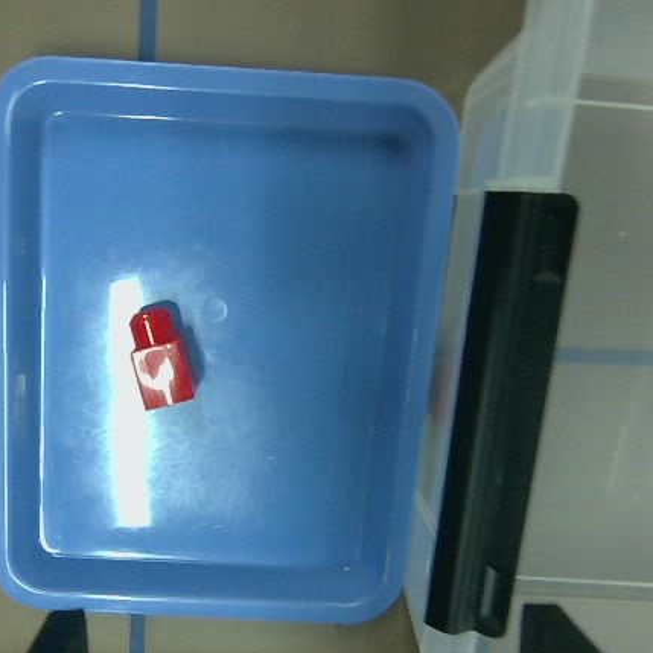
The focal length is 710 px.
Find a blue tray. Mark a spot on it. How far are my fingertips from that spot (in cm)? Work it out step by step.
Where the fingertips would meet: at (299, 621), depth: about 16.0 cm
Blue tray: at (273, 204), depth: about 42.4 cm
Forward = object depth - fingertip depth = 42.4 - 16.0 = 26.4 cm
Right of the fingertips: about 0.5 cm
Down from the fingertips: about -15.6 cm
Distance = sqrt(forward^2 + right^2 + down^2) = sqrt(26.4^2 + 0.5^2 + (-15.6)^2) = 30.7 cm
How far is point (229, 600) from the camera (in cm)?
45.2
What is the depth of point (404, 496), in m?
0.430
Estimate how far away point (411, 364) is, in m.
0.412
